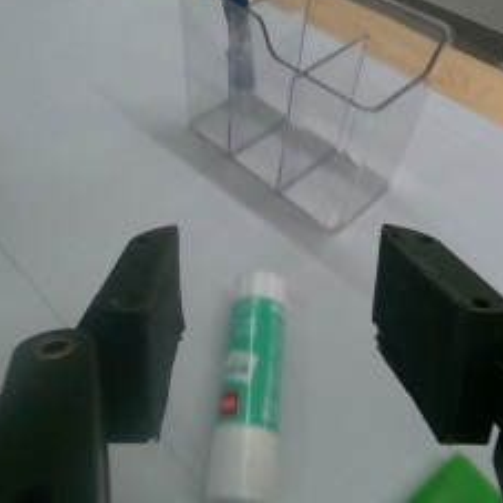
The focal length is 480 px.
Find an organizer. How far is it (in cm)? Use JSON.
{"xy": [306, 91], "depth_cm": 21.8}
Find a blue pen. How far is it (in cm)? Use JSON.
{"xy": [242, 74], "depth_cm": 24.5}
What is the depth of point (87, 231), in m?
0.265
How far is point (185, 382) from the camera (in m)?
0.216
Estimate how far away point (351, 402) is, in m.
0.213
